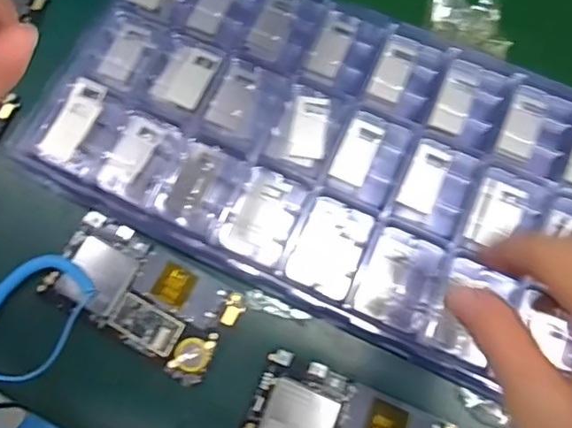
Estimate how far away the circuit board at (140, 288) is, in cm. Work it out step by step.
Edges: (63, 249), (218, 343)
Physical span ≈ 12.0 cm
Span in pixels = √((218 - 63)² + (343 - 249)²) = 181 px
Focal length ≈ 550 px
Distance = focal length · physical span / span in pixels = 550 · 12.0 / 181 = 36.5 cm
